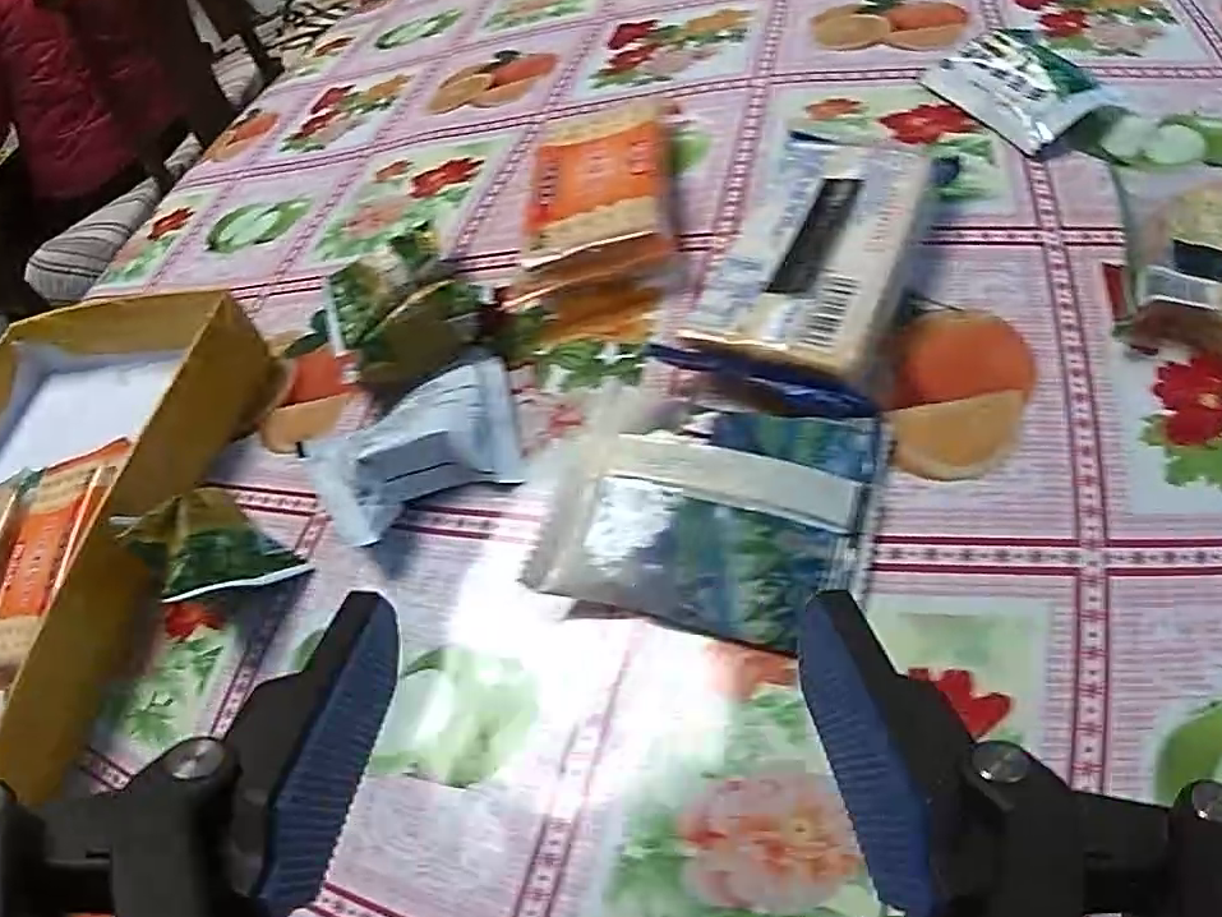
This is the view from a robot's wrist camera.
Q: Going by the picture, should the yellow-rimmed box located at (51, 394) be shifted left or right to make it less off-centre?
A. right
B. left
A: A. right
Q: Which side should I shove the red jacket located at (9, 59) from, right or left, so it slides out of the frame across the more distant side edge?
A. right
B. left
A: B. left
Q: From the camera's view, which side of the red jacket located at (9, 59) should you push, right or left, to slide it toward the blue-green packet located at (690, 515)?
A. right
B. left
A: B. left
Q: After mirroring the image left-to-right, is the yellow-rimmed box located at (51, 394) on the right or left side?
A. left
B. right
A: B. right
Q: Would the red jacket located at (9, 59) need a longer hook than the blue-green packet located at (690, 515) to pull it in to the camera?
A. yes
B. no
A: A. yes
